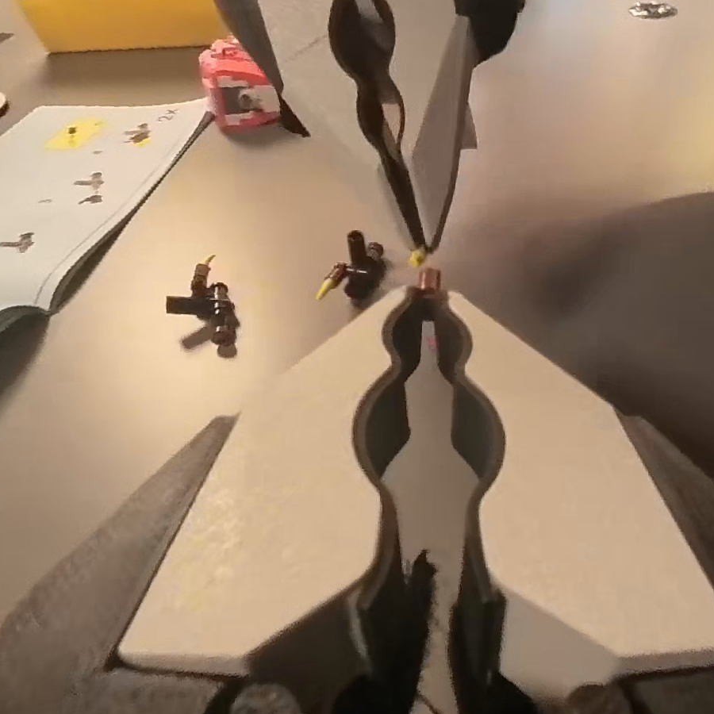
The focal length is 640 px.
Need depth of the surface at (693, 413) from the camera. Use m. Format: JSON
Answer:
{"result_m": 0.200}
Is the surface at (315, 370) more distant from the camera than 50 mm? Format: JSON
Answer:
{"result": true}
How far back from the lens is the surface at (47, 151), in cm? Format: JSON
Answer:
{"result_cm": 40.2}
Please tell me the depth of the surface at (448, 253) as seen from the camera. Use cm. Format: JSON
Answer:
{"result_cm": 28.2}
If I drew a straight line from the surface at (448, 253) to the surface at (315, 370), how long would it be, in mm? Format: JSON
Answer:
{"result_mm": 188}
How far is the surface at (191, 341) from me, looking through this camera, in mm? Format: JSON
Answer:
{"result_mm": 265}
